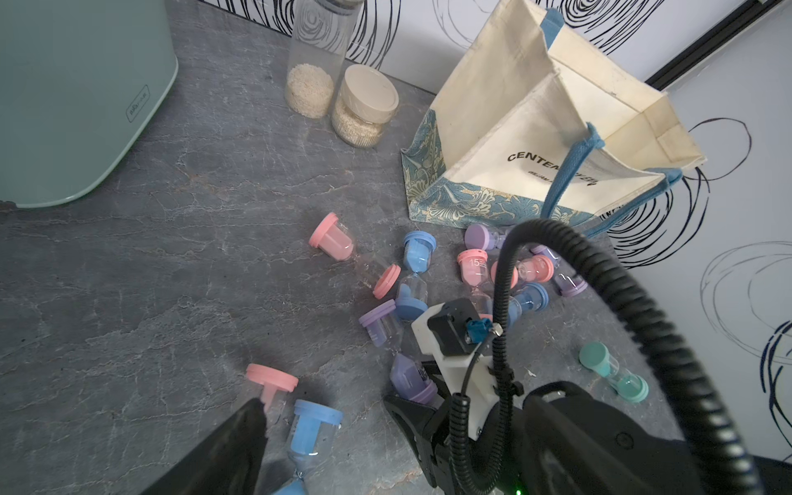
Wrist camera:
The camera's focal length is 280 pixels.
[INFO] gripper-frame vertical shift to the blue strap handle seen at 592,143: Up: 0.054 meters.
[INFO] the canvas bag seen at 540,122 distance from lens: 0.283 meters.
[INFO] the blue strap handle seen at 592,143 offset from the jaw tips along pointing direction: 0.212 meters.
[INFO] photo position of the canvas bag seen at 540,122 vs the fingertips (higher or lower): Higher.
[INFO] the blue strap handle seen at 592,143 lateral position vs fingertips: Right: 0.188 meters.
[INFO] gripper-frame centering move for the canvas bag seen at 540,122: Right: 0.151 meters and up: 0.069 meters.
